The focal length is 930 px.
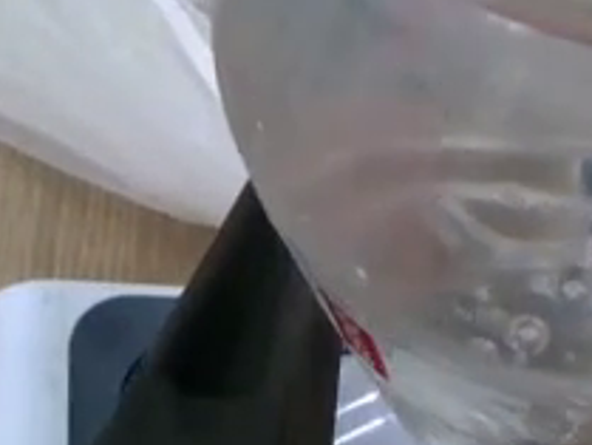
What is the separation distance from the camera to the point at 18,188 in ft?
0.86

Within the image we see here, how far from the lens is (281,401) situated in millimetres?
83

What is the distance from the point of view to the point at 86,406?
0.18 m

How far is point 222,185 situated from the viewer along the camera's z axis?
241 millimetres

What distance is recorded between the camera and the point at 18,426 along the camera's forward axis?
173mm

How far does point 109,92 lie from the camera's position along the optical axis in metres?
0.23

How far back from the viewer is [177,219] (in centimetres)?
27.9

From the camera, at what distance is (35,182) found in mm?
265

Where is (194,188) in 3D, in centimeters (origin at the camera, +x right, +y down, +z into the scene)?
(-2.4, -0.9, 24.3)

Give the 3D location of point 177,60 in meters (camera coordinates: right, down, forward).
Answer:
(-0.028, -0.039, 0.232)

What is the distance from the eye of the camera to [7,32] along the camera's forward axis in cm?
22.8

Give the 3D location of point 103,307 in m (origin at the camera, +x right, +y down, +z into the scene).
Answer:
(-0.035, 0.016, 0.189)
